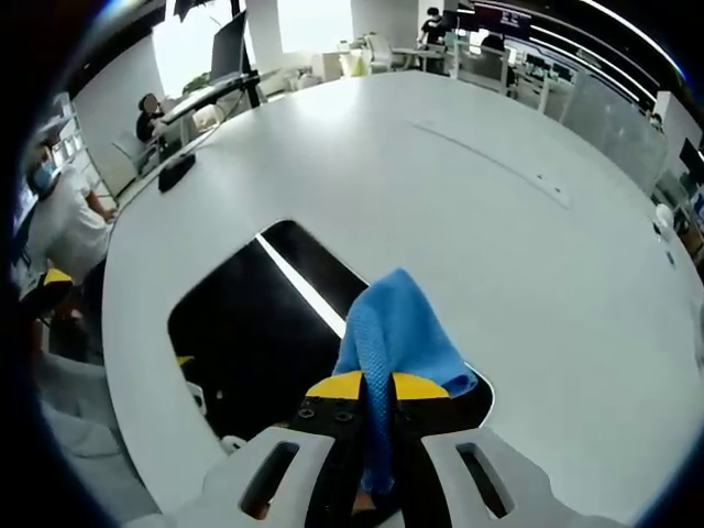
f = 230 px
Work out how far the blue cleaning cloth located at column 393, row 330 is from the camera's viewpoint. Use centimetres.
Somewhere near 12.0 centimetres.
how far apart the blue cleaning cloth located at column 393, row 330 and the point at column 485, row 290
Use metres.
approx 0.088 metres
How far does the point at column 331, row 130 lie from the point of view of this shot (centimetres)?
I'd say 31.9 centimetres.
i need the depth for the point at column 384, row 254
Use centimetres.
It's roughly 18.2 centimetres from the lens.
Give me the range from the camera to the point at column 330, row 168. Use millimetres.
The depth is 252 millimetres.
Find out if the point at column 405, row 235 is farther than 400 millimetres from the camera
no
